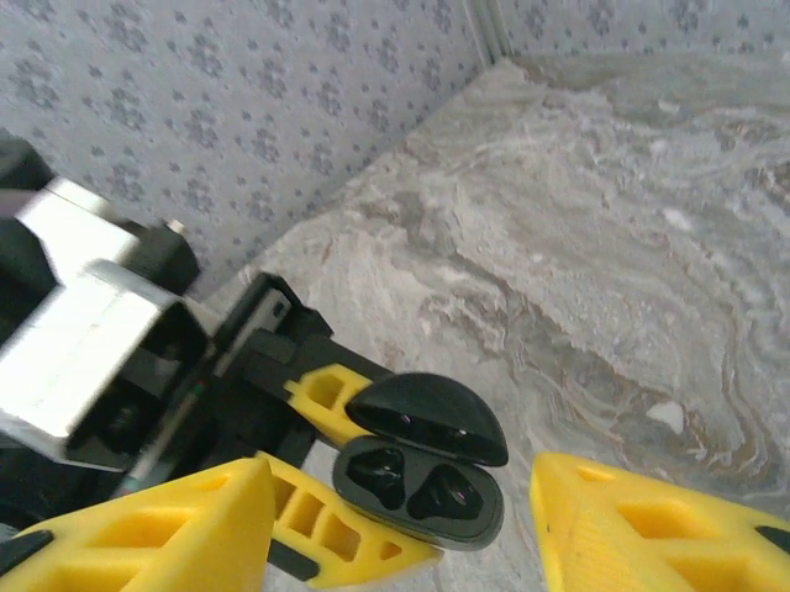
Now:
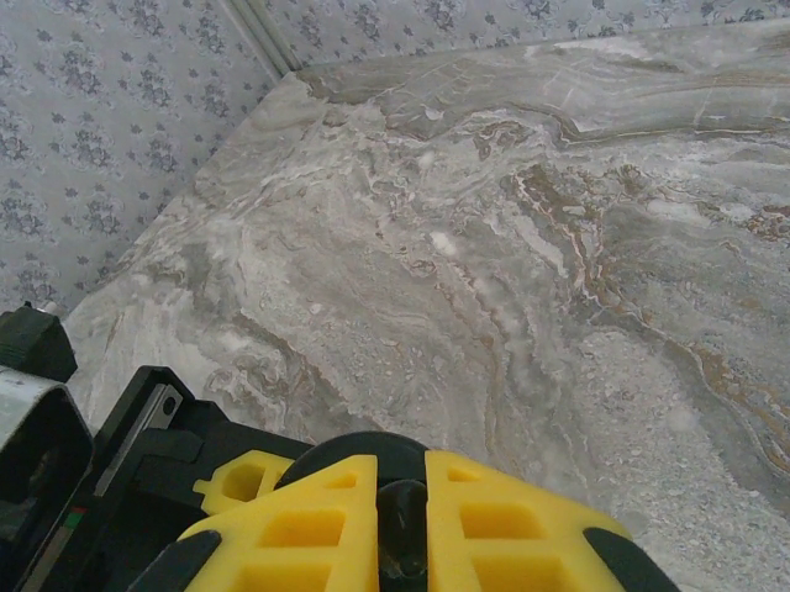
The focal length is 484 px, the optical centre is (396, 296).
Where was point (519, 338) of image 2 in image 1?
[763, 309]
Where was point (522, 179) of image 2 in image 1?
[773, 173]
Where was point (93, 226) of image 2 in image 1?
[313, 165]
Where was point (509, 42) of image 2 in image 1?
[756, 47]
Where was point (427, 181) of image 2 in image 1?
[660, 165]
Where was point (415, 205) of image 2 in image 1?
[645, 184]
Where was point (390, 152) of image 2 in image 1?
[618, 136]
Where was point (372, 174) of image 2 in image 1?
[597, 153]
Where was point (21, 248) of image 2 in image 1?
[260, 172]
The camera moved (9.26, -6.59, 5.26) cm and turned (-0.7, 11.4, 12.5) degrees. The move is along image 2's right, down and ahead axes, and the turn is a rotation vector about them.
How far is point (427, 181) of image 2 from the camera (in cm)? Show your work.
In image 1: (660, 165)
Lens distortion: small
With the camera's turn undone = (660, 165) rotated by (0.7, -11.4, -12.5) degrees = (516, 129)
Shift in x = 516 − 427 = 89 px
Pixels from centre = 516 − 396 = 120 px
Depth = (focal length × move right − pixels from centre × move ahead) / shift = (484 × 9.26 − 120 × 5.26) / 89 = (4481.84 − 631.2) / 89 = 3850.64 / 89 = 43.3 cm
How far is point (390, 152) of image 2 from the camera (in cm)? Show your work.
In image 1: (618, 136)
Lens distortion: small
With the camera's turn undone = (618, 136) rotated by (0.7, -11.4, -12.5) degrees = (474, 107)
Shift in x = 474 − 390 = 84 px
Pixels from centre = 474 − 396 = 78 px
Depth = (focal length × move right − pixels from centre × move ahead) / shift = (484 × 9.26 − 78 × 5.26) / 84 = (4481.84 − 410.28) / 84 = 4071.56 / 84 = 48.5 cm
